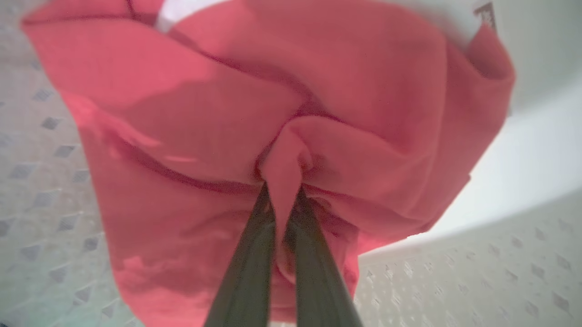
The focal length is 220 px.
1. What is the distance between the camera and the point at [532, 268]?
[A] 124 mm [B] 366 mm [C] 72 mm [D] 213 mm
A
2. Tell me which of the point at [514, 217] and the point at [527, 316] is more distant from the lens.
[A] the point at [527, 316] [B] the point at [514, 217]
B
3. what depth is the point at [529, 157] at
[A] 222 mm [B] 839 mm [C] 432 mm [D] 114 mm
D
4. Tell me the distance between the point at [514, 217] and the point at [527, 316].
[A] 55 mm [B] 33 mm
A
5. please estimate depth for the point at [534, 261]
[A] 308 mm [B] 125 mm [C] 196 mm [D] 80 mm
B
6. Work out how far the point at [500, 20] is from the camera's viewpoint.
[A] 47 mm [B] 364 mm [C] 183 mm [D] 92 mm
D
